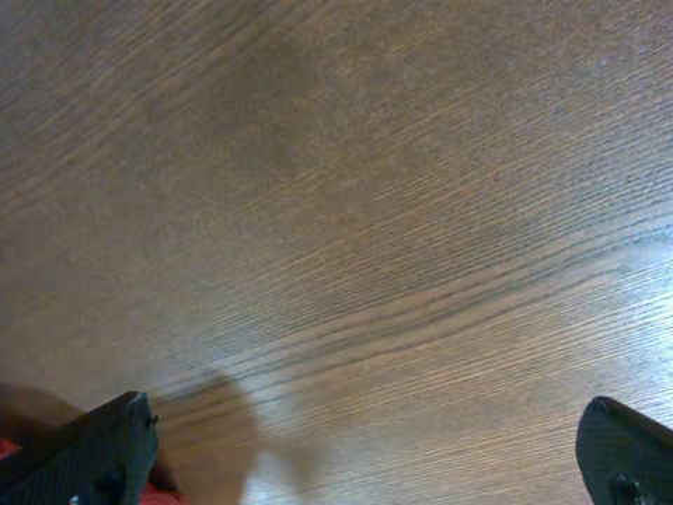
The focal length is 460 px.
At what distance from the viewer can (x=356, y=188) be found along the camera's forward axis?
0.753ft

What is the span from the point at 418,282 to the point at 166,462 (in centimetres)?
22.9

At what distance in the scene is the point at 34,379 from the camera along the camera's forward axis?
34.0cm

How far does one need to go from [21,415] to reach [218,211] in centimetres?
24.7

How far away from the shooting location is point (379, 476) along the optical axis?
0.914 feet

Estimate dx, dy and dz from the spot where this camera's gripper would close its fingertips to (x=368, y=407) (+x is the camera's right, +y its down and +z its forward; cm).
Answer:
(1.3, 5.6, 17.2)

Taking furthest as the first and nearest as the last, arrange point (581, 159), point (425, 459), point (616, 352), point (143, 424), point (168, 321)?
point (168, 321), point (425, 459), point (616, 352), point (581, 159), point (143, 424)

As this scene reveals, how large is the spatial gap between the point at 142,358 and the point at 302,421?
11.3cm

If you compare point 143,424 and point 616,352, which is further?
point 616,352

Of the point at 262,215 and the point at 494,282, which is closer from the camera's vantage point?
the point at 494,282

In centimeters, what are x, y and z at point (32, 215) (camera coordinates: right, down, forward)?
(-18.9, -2.3, 29.5)

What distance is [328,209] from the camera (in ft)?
0.78

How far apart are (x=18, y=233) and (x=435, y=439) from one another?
290mm

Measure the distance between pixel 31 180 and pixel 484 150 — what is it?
26.7 centimetres

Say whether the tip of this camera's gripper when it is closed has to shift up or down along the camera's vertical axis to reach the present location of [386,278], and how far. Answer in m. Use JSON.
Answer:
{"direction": "up", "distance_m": 0.021}

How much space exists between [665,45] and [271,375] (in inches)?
10.11

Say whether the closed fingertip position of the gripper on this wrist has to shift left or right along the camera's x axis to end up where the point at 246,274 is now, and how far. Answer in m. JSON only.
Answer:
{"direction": "left", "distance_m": 0.057}

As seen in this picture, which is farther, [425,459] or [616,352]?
[425,459]

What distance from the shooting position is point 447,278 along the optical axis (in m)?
0.23

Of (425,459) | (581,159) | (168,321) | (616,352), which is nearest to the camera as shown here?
(581,159)

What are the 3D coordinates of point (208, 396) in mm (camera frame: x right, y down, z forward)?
(-82, 92, 298)

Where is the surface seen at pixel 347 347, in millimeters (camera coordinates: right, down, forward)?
(6, 54, 258)

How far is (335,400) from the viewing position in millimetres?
271

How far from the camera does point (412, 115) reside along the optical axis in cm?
21.2

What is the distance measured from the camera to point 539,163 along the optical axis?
20.2 centimetres

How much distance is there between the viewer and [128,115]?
25.5 cm

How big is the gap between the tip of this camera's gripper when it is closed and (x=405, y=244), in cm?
14.5
